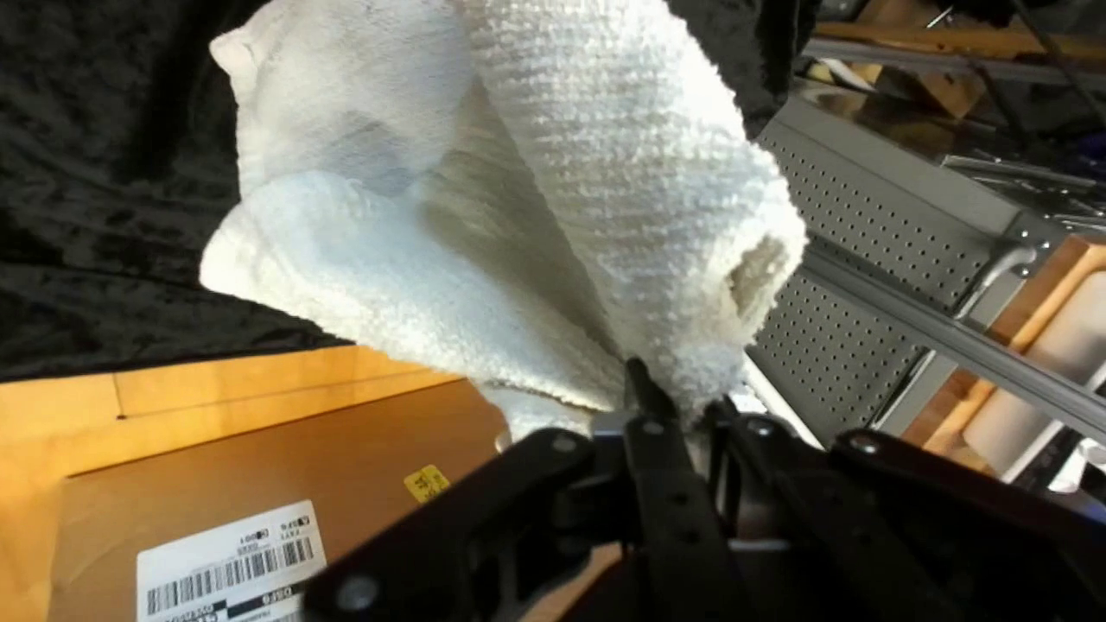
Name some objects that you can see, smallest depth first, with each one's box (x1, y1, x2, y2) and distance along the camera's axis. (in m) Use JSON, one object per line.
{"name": "black velvet cloth", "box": [0, 0, 817, 381], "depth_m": 0.326}
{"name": "cardboard box", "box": [49, 383, 505, 622], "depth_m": 0.460}
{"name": "gray perforated metal shelf", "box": [750, 97, 1017, 442], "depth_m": 1.058}

